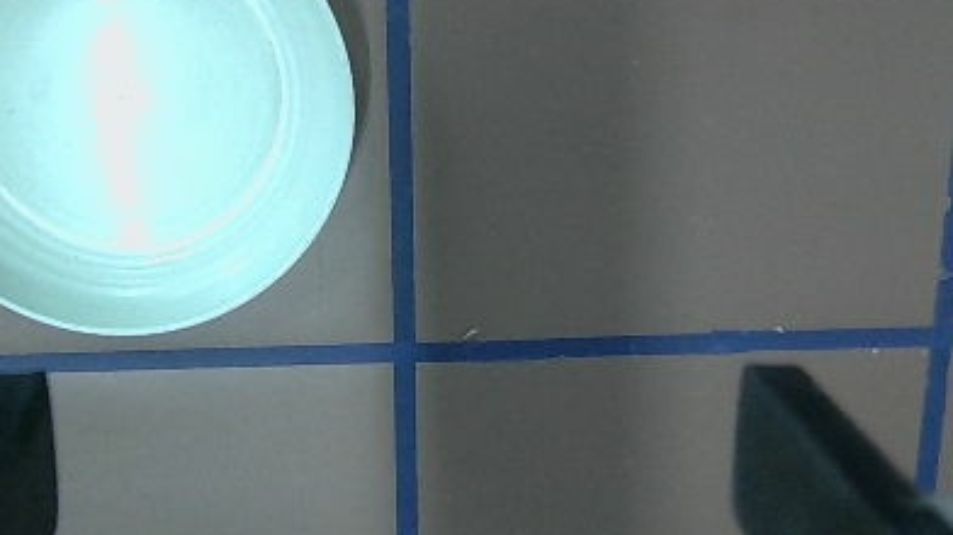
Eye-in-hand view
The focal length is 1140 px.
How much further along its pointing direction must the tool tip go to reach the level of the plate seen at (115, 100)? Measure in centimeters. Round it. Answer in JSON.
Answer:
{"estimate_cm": 32}
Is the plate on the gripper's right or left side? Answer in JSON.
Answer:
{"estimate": "left"}
